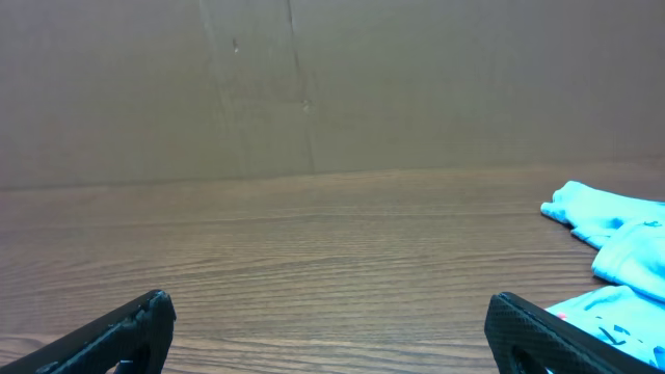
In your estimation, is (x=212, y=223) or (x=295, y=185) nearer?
(x=212, y=223)

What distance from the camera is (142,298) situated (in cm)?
8.4

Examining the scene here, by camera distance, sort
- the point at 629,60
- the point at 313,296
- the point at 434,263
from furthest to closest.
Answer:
the point at 629,60
the point at 434,263
the point at 313,296

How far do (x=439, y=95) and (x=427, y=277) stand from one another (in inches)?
12.84

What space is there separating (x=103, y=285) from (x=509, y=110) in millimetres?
644

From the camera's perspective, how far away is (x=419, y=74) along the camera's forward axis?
1.795 ft

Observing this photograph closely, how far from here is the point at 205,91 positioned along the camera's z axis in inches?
23.54

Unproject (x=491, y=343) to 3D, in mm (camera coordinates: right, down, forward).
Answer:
(45, 44, 93)

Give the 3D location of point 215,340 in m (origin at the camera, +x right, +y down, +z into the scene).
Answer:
(-0.108, 0.147, 0.318)

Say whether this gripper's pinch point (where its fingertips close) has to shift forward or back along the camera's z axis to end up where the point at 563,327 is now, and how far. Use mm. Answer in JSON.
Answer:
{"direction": "back", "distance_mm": 26}

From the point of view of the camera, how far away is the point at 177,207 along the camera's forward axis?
58.5 cm

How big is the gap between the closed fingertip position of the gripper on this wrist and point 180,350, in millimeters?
283

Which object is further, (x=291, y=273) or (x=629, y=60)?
(x=629, y=60)

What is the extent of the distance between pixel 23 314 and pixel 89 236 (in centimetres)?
16.2

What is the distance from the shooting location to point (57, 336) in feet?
1.127

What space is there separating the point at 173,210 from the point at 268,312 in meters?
0.322

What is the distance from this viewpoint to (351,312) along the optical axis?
0.331 m

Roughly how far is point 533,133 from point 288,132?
0.425 m

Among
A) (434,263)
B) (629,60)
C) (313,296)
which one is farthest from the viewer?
(629,60)

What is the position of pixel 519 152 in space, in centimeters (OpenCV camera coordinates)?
(33.1, -5.9, 58.6)

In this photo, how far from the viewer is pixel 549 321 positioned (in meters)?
0.072

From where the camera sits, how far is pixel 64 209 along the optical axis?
0.627 metres

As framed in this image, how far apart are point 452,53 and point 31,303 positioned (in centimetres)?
65.9

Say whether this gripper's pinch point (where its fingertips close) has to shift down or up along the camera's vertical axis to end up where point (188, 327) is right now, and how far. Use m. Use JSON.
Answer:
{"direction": "down", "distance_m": 0.107}

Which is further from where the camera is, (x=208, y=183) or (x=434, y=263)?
(x=208, y=183)

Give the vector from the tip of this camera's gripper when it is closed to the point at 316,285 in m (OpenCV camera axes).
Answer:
(-0.014, 0.075, 0.276)

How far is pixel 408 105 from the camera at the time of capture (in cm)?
57.1
